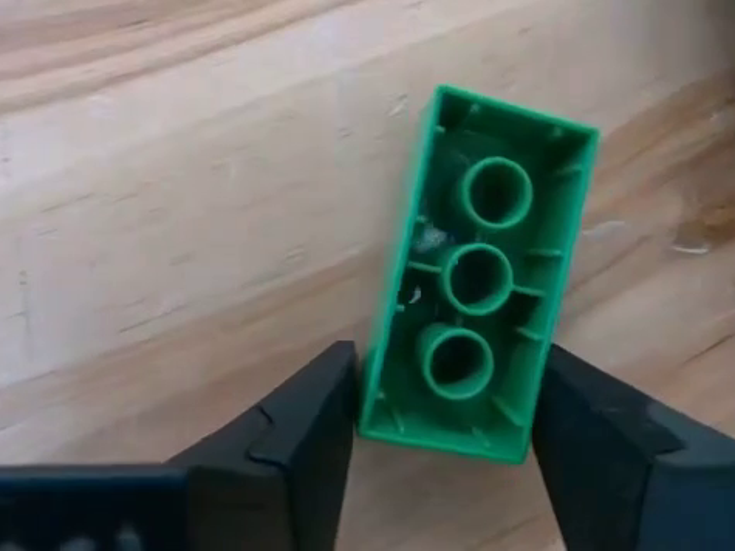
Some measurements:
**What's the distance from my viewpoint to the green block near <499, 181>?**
9.8 cm

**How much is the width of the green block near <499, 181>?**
3.2 cm

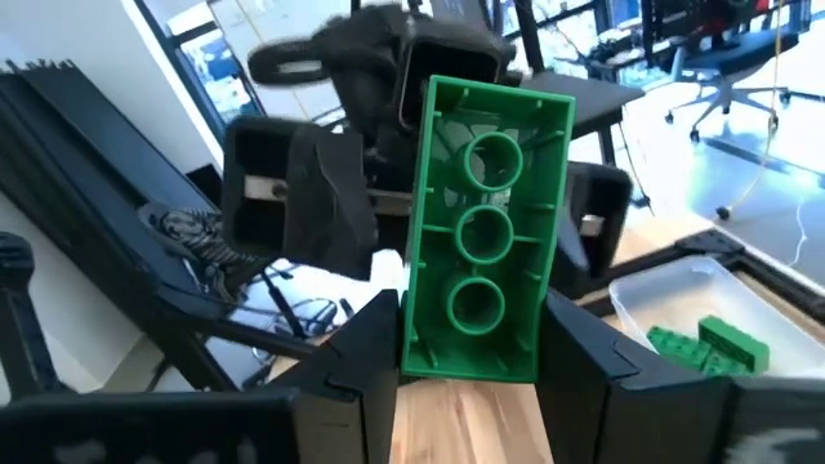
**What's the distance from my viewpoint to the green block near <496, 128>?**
10.4 cm

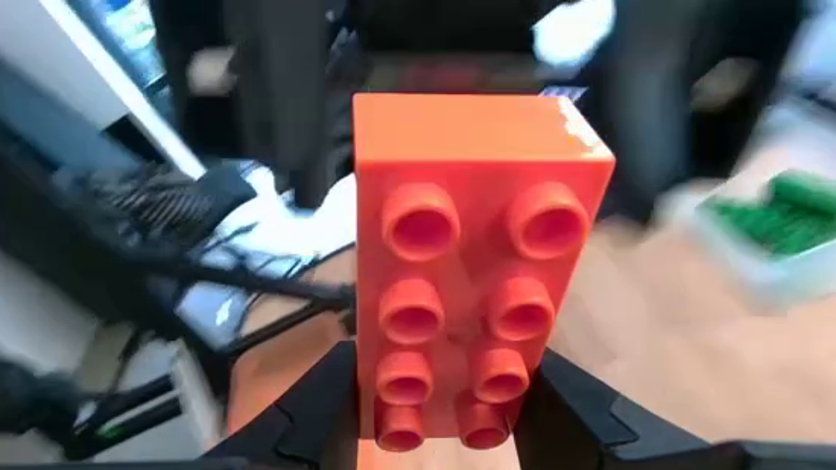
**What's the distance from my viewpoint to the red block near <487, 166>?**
6.3 cm

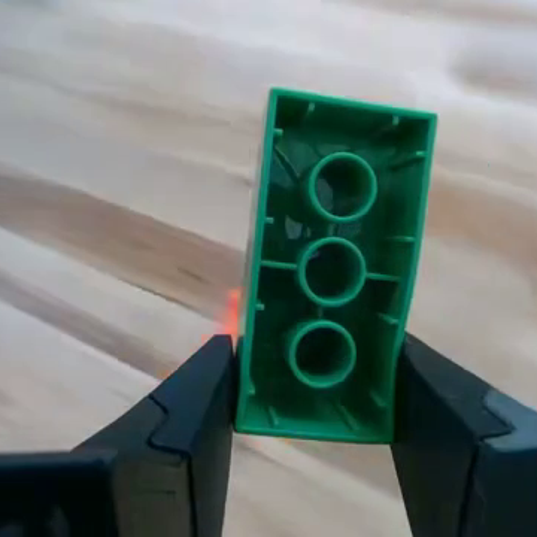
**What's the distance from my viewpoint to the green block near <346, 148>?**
10.3 cm

